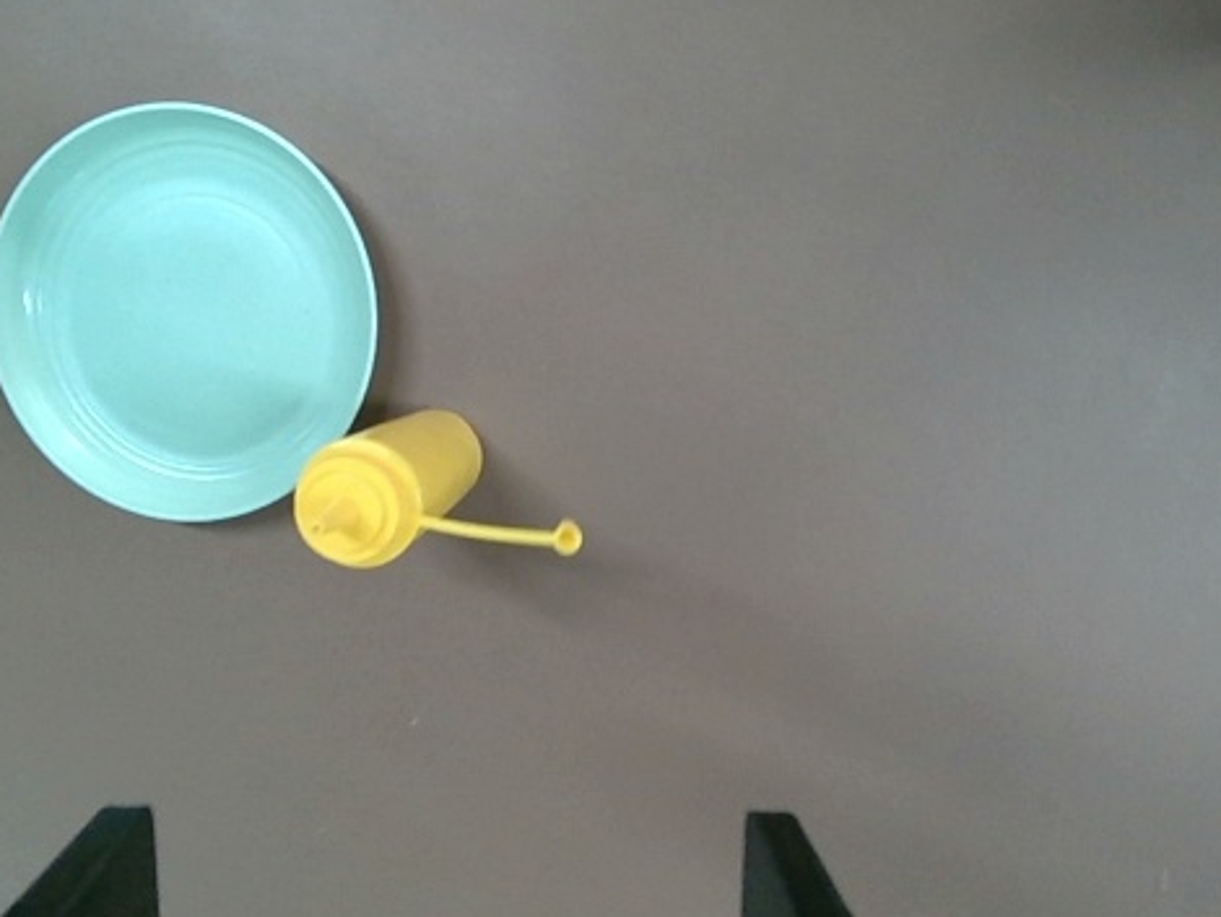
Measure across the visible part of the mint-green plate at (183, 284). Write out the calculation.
Real span ≈ 19.8 cm
Edges: (44, 451), (314, 167)
Span in pixels = sqrt((314 - 44)^2 + (451 - 167)^2) = 392 px
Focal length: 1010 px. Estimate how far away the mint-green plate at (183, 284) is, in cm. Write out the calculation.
Distance = focal length * real span / span in pixels = 1010 * 19.8 / 392 = 51.0 cm
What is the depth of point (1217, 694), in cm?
47.1
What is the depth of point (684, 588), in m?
0.494
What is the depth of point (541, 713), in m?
0.514
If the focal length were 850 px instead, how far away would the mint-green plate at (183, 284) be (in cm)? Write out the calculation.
Distance = focal length * real span / span in pixels = 850 * 19.8 / 392 = 42.9 cm
